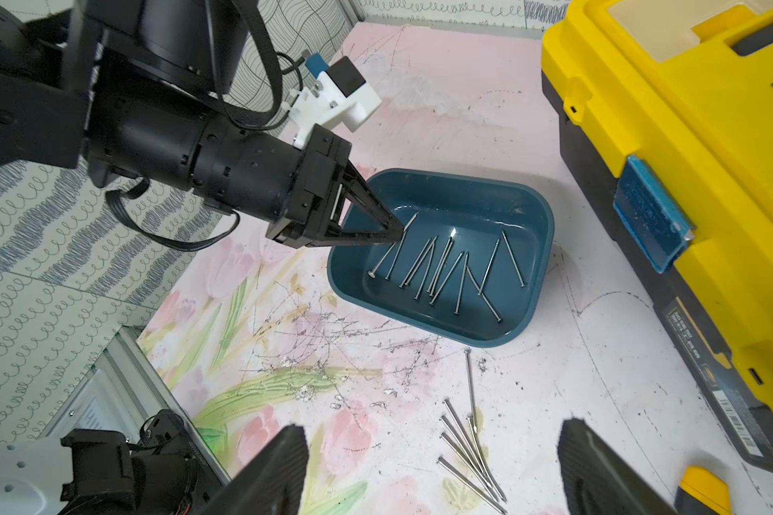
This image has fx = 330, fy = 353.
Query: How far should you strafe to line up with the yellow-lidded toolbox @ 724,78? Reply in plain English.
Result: The left/right gap between the gripper fingers and the yellow-lidded toolbox @ 724,78 measures 174 millimetres right.
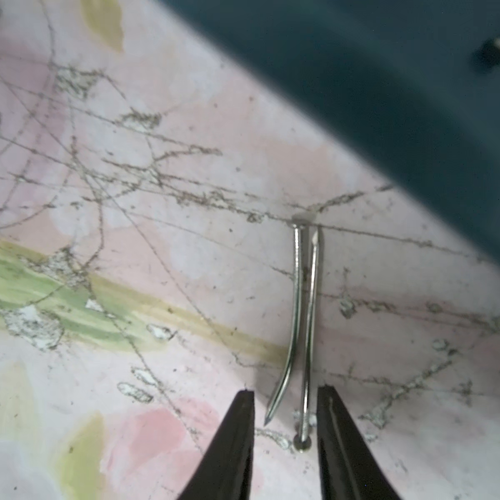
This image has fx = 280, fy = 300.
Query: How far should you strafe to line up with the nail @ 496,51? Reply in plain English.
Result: The left/right gap between the gripper fingers and the nail @ 496,51 measures 50 millimetres right.
